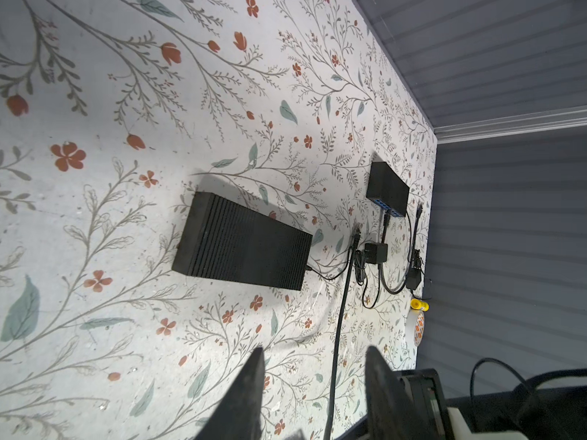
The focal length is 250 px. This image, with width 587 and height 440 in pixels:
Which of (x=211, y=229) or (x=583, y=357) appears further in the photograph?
(x=583, y=357)

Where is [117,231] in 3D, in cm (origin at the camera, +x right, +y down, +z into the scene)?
(-12.7, 0.8, 19.1)

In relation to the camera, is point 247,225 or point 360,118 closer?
point 247,225

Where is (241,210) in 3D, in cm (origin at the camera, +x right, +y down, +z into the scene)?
(-4.7, -0.8, 23.3)

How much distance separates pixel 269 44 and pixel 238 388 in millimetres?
305

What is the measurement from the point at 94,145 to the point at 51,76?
0.040 metres

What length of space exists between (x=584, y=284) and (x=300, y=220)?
0.729 meters

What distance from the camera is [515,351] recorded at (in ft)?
1.981

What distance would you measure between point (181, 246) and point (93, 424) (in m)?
0.128

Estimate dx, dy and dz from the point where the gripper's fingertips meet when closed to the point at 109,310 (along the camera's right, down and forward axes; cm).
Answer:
(-14.0, 1.0, 9.7)

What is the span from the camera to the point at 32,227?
162 mm

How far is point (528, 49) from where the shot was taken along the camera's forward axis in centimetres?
43.9

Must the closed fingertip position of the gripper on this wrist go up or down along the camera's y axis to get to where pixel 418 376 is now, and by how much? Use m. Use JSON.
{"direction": "down", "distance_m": 0.061}

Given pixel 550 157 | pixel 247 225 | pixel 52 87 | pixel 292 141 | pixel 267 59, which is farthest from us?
pixel 550 157

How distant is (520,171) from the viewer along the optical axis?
643 mm

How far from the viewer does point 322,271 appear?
0.370 m

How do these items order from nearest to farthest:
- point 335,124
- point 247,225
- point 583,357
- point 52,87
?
point 52,87
point 247,225
point 335,124
point 583,357

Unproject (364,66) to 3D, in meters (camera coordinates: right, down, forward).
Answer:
(0.126, -0.252, 0.423)

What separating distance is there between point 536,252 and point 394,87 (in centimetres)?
55.4

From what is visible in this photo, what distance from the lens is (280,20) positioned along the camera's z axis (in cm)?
28.6

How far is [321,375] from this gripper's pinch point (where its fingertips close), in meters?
0.340

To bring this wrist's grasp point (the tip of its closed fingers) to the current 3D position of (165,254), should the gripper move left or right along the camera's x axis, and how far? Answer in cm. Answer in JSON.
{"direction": "left", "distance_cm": 11.2}

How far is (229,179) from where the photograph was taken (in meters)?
0.252

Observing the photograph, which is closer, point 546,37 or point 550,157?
point 546,37

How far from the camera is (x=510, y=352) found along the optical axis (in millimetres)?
609

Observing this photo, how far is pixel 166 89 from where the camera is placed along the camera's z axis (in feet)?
0.682

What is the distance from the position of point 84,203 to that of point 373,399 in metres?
0.203
